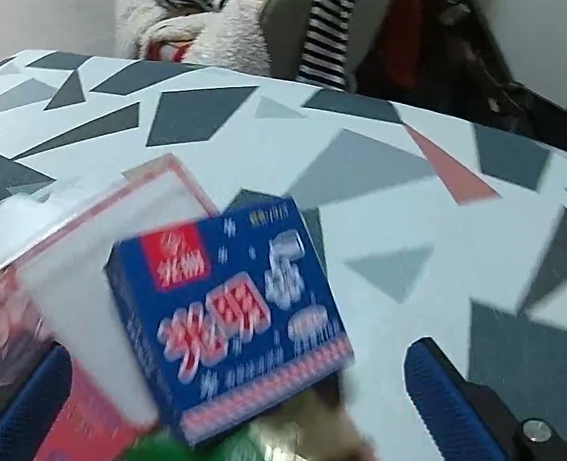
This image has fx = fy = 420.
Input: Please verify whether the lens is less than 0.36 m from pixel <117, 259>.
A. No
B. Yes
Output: B. Yes
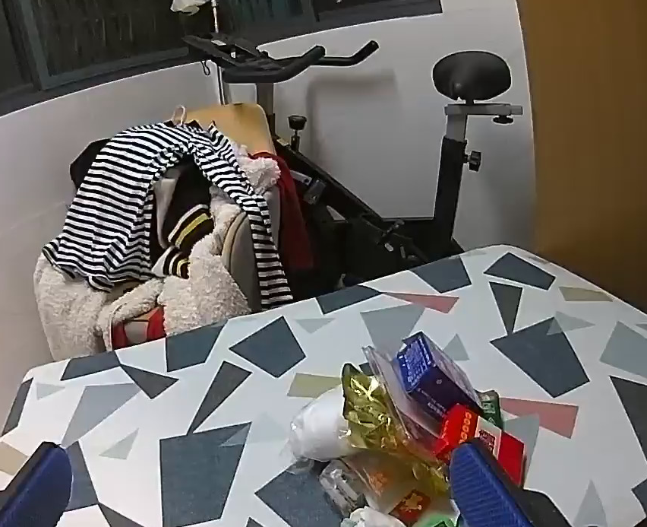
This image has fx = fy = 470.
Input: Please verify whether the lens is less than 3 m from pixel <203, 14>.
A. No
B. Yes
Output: B. Yes
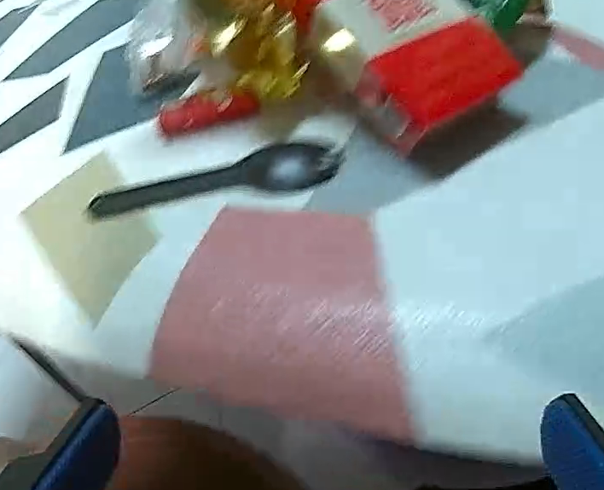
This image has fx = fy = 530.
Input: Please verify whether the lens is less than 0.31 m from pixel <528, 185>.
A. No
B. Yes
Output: B. Yes
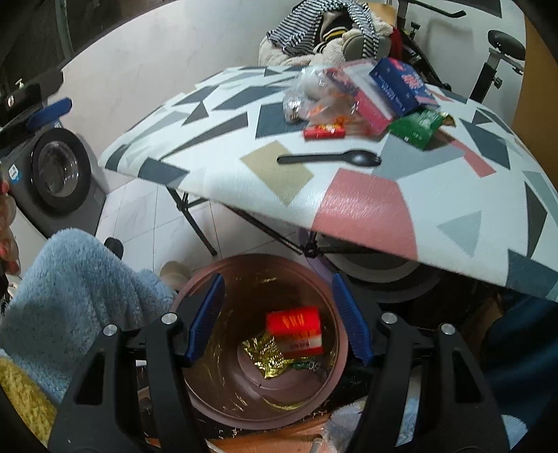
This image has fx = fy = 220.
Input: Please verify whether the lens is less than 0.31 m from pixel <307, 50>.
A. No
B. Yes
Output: A. No
